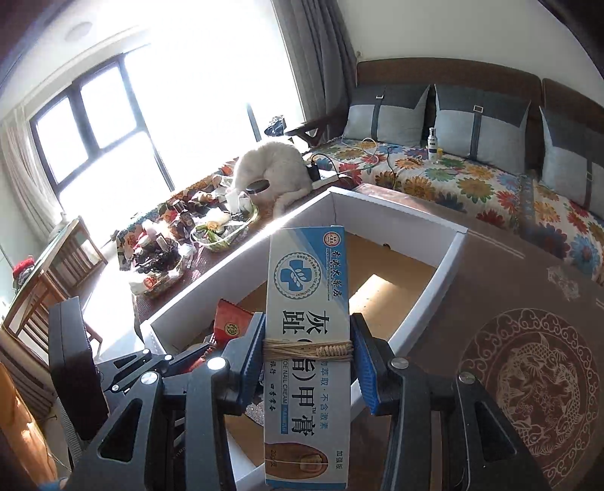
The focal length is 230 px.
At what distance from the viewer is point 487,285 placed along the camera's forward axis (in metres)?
0.333

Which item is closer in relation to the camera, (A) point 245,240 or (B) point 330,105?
(A) point 245,240

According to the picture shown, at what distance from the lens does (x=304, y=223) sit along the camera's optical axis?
482mm

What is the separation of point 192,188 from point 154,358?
3.745 feet

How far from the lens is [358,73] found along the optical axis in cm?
128.9

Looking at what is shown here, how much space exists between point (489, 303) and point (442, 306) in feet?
0.310

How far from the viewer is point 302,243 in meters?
0.125

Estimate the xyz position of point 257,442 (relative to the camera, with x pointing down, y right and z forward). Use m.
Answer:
(0.250, -0.066, 0.241)

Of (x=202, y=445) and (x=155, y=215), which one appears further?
(x=155, y=215)

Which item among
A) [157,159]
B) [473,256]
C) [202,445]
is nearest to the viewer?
[202,445]

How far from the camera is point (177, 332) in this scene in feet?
1.181

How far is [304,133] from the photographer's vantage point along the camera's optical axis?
132.0 centimetres

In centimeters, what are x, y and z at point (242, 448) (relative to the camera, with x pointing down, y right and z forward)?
(26.2, -8.7, 23.5)

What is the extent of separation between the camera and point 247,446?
23.7cm

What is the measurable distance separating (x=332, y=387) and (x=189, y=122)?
336.1 cm

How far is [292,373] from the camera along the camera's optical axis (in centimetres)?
9.7

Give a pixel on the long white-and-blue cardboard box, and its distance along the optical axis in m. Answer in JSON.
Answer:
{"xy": [307, 336], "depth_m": 0.104}

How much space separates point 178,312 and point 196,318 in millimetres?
41
